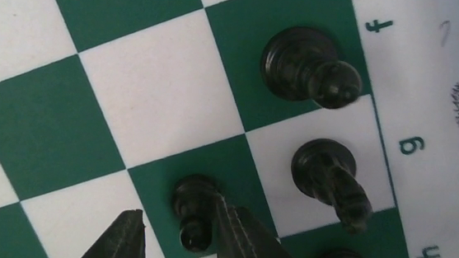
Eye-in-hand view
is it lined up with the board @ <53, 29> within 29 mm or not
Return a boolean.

False

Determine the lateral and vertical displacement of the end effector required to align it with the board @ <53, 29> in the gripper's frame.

Left by 37 mm; up by 48 mm.

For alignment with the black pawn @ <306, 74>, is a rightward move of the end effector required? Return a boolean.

True

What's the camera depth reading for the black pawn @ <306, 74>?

76 mm.

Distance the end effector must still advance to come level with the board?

24 mm.

